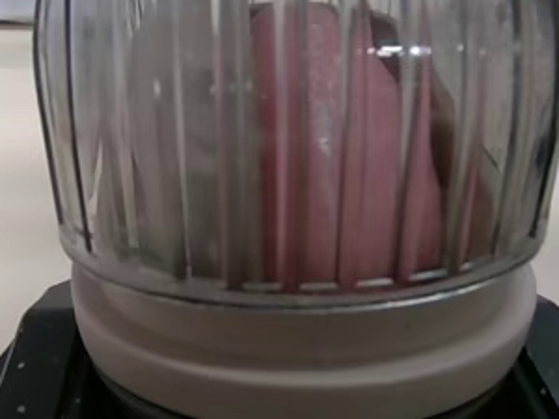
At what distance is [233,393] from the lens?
0.06 m

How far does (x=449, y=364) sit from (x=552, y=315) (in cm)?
2.3

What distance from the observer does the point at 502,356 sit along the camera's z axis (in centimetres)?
6.5

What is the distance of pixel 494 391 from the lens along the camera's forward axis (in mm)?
69

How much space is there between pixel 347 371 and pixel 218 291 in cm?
1.3

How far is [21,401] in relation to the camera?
0.208 ft

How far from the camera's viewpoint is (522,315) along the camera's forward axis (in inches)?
2.66

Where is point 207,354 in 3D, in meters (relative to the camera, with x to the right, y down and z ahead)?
(-0.006, 0.012, 0.060)

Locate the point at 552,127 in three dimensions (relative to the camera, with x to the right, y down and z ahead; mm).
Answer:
(23, -7, 65)

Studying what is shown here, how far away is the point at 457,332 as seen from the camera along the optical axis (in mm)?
62

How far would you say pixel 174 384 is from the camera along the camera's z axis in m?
0.06

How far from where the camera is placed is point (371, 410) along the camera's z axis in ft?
0.20

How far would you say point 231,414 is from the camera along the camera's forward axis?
6.1 cm

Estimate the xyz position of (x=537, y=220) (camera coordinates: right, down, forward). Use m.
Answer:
(0.022, 0.001, 0.066)
